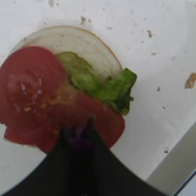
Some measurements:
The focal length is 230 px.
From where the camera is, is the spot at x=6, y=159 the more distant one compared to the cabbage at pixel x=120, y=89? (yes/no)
yes
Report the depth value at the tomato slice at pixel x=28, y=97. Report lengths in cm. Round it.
The estimated depth of the tomato slice at pixel x=28, y=97 from the camera is 14 centimetres.
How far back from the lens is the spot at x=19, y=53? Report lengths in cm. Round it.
In this image, the depth of the spot at x=19, y=53 is roughly 14 centimetres.
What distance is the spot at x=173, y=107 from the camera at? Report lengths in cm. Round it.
The camera sees the spot at x=173, y=107 at a depth of 19 centimetres.
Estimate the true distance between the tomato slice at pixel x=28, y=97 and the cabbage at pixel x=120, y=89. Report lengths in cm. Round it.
The 3D distance between the tomato slice at pixel x=28, y=97 and the cabbage at pixel x=120, y=89 comes to 6 centimetres.
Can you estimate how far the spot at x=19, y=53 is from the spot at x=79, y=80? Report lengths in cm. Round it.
Measured in 3D, the distance from the spot at x=79, y=80 to the spot at x=19, y=53 is 4 centimetres.
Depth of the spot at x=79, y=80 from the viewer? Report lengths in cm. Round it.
The range from the camera to the spot at x=79, y=80 is 15 centimetres.
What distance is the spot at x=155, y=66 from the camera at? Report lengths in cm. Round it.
The spot at x=155, y=66 lies at roughly 18 centimetres from the camera.
